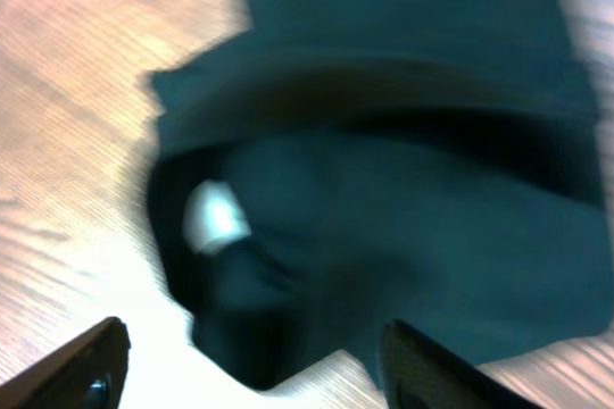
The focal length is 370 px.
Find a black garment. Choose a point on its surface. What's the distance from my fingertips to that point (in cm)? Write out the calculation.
Where the fingertips would meet: at (251, 338), depth ≈ 9.5 cm
Black garment: at (388, 117), depth ≈ 20.6 cm
Forward = object depth - fingertip depth = 20.6 - 9.5 = 11.1 cm
Right of the fingertips ≈ 7.6 cm
Down from the fingertips ≈ -8.3 cm
Total distance = √(forward² + right² + down²) = √(11.1² + 7.6² + (-8.3)²) = 15.8 cm
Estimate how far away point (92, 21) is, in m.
0.238
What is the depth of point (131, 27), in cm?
23.3
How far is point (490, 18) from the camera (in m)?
0.188
